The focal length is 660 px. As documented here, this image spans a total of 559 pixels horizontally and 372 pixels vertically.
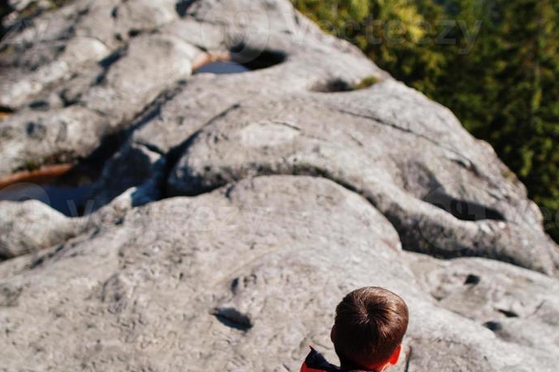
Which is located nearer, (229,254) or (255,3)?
(229,254)

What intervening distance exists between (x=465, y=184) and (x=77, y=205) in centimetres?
744

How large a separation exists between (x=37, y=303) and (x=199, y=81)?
743cm

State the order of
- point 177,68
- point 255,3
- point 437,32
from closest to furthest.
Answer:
point 177,68, point 255,3, point 437,32

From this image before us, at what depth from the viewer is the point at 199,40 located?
1828cm

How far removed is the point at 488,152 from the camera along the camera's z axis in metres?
15.2

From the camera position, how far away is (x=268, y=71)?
51.7 feet

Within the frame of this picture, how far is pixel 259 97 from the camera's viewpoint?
1338 centimetres

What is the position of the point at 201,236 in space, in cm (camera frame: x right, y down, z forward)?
(-113, 75, 954)

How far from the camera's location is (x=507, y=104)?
38.4m

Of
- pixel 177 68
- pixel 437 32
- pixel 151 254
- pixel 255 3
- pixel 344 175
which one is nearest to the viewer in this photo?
pixel 151 254

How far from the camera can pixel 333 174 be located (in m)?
11.4

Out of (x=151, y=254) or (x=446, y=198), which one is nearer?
(x=151, y=254)

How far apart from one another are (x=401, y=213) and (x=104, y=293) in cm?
533

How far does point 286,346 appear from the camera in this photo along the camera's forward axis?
24.6 feet

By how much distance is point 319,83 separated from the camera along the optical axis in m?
15.6

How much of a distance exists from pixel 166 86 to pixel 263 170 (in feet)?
18.8

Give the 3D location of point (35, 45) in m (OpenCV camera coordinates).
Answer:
(-6.80, -3.89, 18.92)

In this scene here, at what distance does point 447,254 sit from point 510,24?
3396 cm

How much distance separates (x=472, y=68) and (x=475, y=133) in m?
5.17

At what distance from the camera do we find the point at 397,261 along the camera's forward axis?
10042 millimetres

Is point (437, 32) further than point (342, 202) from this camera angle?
Yes

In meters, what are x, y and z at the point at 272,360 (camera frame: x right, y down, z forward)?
(-0.07, 1.98, 7.33)
